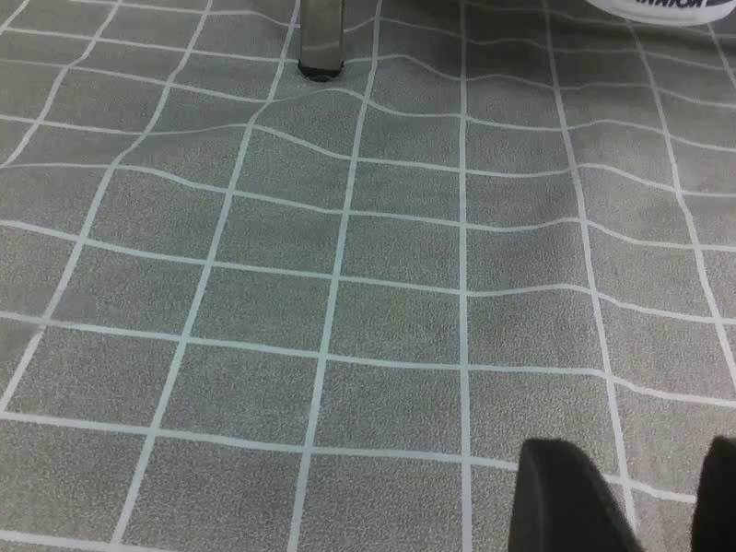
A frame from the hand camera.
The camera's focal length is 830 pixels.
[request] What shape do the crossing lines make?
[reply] Rough squares
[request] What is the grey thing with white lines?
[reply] A checked cloth
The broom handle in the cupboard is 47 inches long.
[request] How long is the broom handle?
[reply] 47 inches
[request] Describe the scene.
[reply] A slightly wrinkled grey cloth with a white grid pattern fills most of the view. A metallic leg with a dark foot stands on it near the top, and part of a white item with dark lettering shows at the top right. Two dark gripper fingers poke in at the bottom right.
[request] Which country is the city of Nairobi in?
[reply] Kenya
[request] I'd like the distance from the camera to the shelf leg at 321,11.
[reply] 38.5cm or so.
